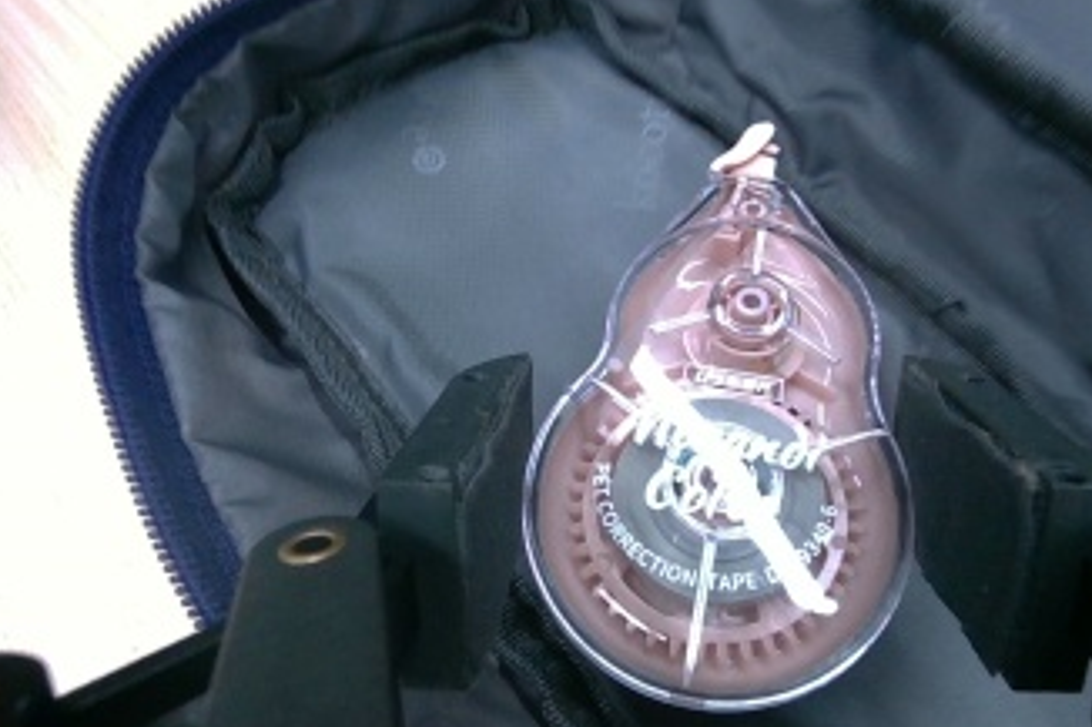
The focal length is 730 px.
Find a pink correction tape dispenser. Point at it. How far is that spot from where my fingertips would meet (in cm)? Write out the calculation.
Where the fingertips would meet: pixel (709, 403), depth ≈ 11.2 cm
Pink correction tape dispenser: pixel (718, 507), depth ≈ 8.0 cm
Forward = object depth − fingertip depth = 8.0 − 11.2 = -3.2 cm
Right of the fingertips ≈ -0.2 cm
Down from the fingertips ≈ 1.0 cm
Straight-line distance = √(forward² + right² + down²) = √((-3.2)² + (-0.2)² + 1.0²) = 3.4 cm
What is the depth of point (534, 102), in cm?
16.0
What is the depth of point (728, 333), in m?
0.09
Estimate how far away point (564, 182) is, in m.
0.15
